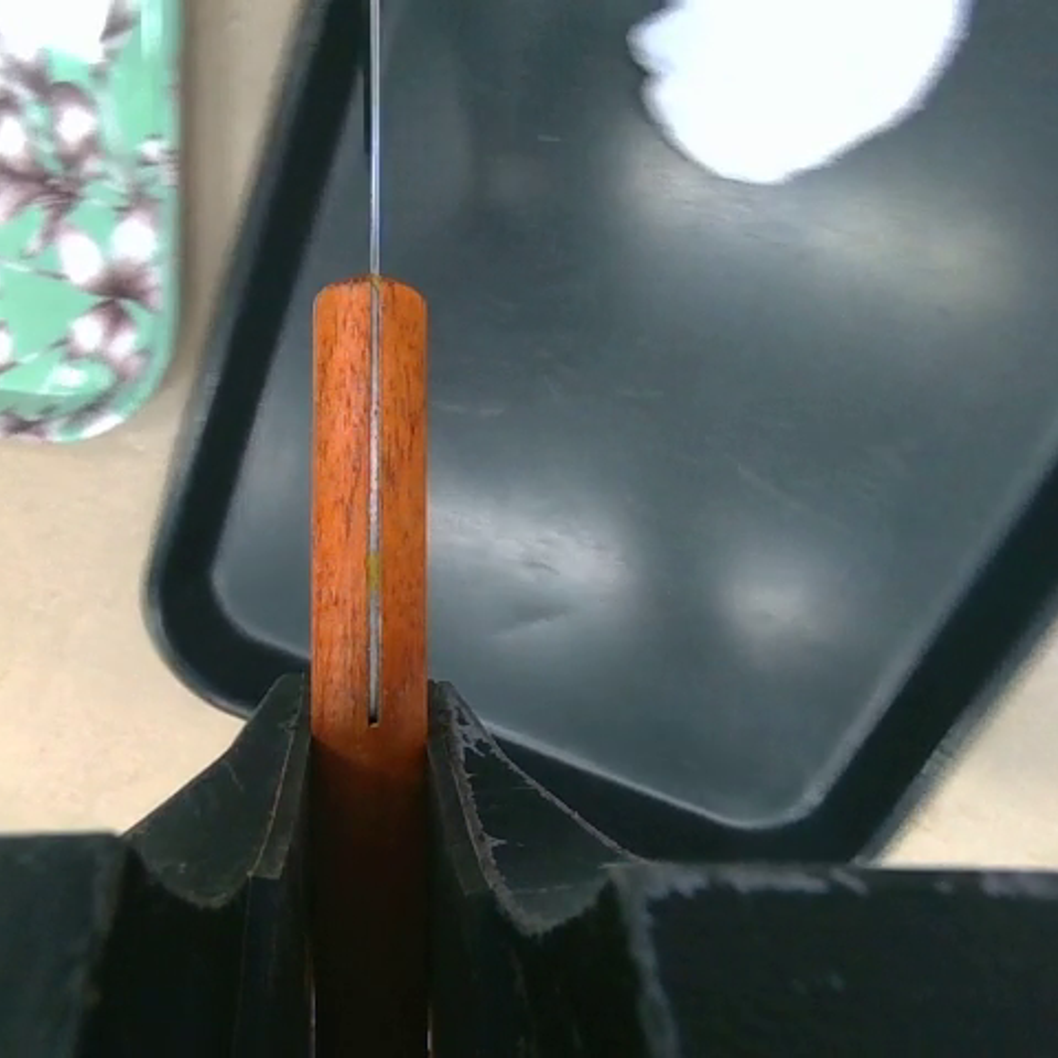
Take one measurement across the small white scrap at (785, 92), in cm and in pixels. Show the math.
True size ≈ 6.5 cm
Edges: (644, 92), (926, 92)
Size in pixels = 926 − 644 = 282 px
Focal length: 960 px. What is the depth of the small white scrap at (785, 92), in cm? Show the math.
Depth = focal length × true size ÷ size in pixels = 960 × 6.5 ÷ 282 = 22.1 cm
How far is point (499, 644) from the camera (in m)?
0.306
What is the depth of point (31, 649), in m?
0.340
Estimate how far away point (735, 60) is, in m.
0.228
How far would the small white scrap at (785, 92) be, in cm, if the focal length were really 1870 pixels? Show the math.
Depth = focal length × true size ÷ size in pixels = 1870 × 6.5 ÷ 282 = 43.1 cm
